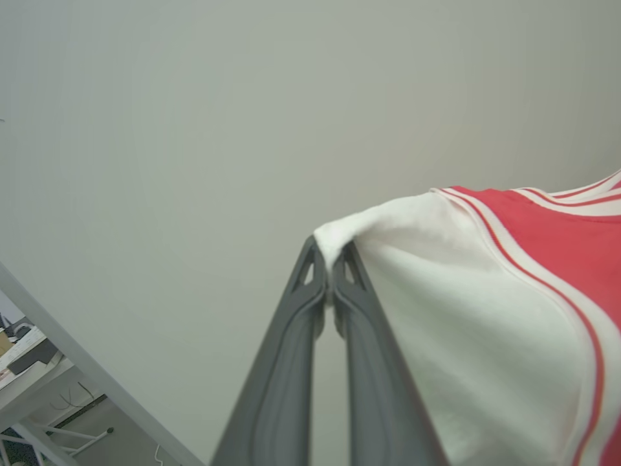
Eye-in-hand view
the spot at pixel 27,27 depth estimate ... 12 in
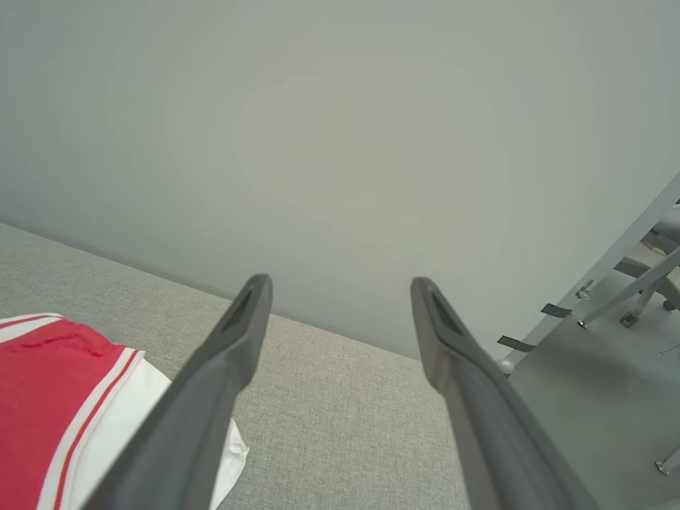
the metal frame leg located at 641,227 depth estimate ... 19 in
